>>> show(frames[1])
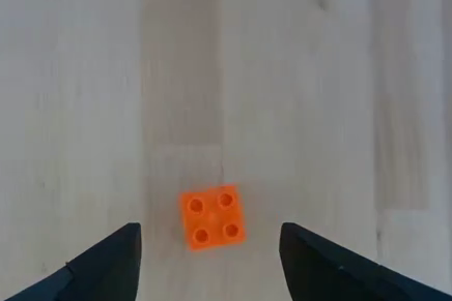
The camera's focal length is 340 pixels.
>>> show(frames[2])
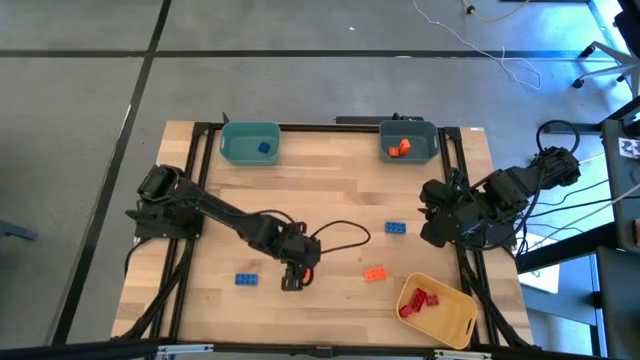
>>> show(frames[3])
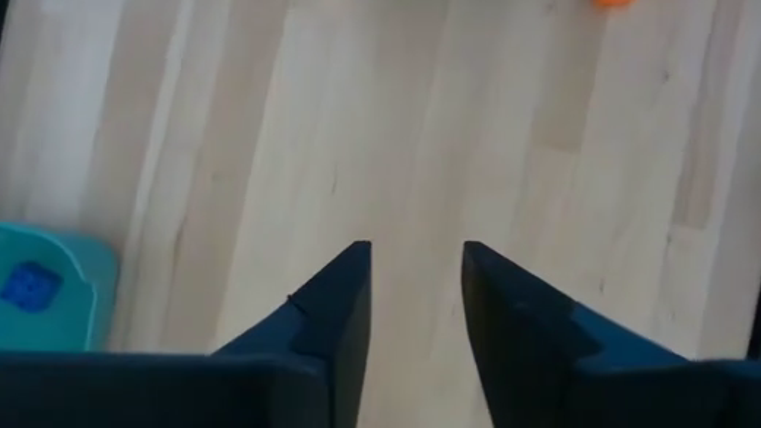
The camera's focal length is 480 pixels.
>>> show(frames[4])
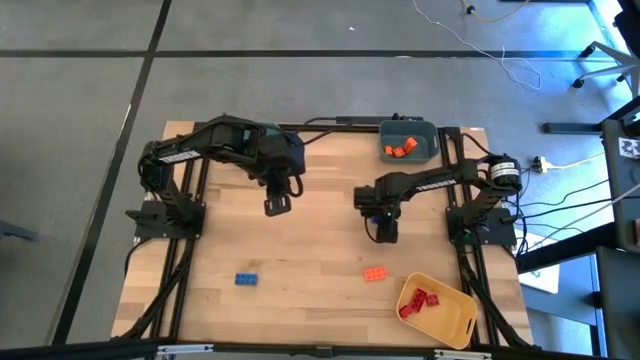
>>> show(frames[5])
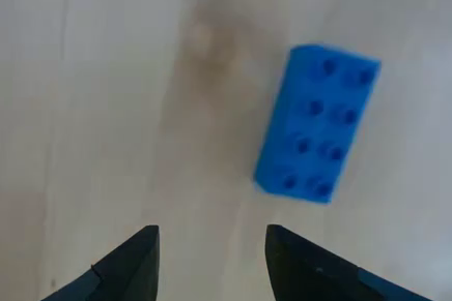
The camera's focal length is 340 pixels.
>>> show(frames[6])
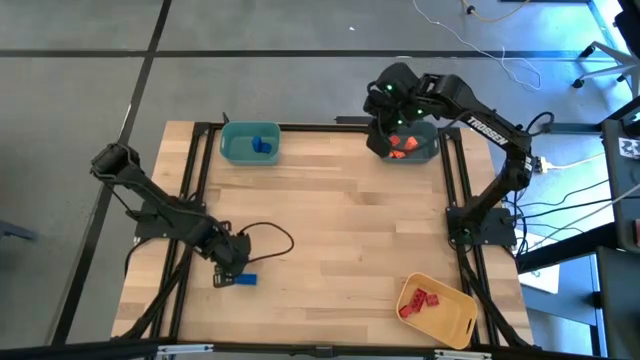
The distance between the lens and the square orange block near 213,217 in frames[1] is 0.18m.
